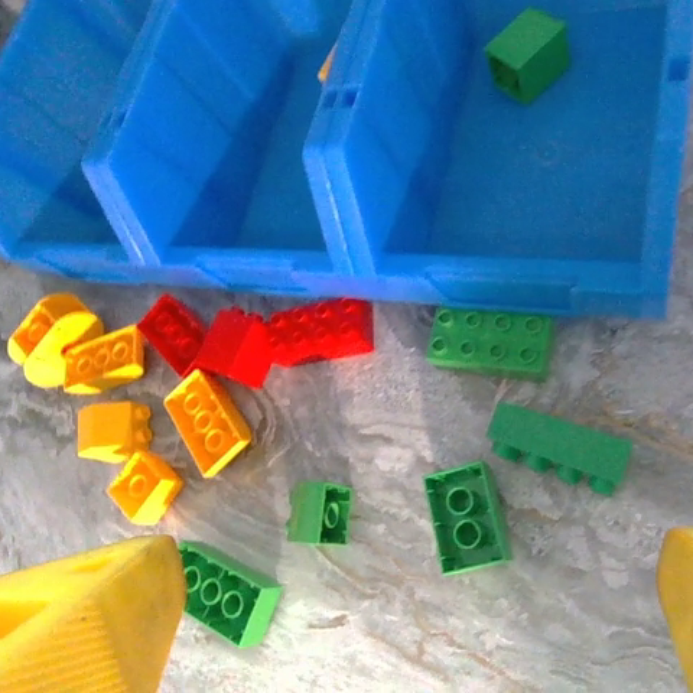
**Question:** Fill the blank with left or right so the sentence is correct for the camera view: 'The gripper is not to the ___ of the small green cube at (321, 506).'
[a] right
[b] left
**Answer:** [b] left

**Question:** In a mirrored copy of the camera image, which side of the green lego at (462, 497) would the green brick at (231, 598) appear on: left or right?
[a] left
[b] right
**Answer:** [b] right

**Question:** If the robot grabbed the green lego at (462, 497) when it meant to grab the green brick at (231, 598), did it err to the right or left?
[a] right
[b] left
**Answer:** [a] right

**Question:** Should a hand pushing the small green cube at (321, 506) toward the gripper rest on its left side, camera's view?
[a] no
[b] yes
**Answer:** [b] yes

